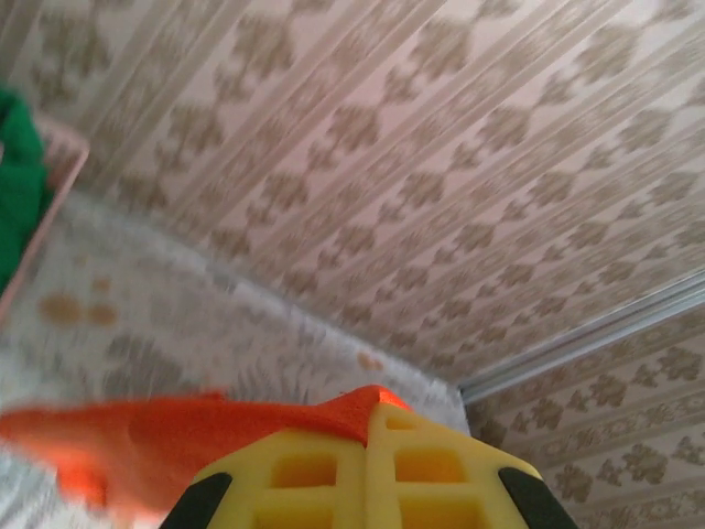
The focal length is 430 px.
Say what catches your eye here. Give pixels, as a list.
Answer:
- orange cloth (164,441)

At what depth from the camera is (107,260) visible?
0.520 meters

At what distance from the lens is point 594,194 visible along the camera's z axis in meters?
0.651

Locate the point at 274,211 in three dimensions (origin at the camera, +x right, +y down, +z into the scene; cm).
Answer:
(-11.9, -7.9, 62.7)

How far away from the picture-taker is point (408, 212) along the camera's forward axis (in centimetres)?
64.9

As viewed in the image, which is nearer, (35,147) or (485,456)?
(485,456)

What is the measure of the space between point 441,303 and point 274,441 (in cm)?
77.0

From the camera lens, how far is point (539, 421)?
3.031 feet

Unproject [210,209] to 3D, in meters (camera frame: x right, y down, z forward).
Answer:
(-0.209, -0.079, 0.616)

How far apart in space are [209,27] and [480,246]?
1.647 feet

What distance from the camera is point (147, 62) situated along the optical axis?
46.3 centimetres

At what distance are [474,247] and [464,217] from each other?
2.88 inches

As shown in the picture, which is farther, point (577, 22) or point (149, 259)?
point (149, 259)

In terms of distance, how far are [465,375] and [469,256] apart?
426 millimetres

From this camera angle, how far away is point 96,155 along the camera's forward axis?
540 millimetres

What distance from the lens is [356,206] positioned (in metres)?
0.634

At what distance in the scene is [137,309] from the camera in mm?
516

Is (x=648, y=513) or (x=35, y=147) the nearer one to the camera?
(x=35, y=147)
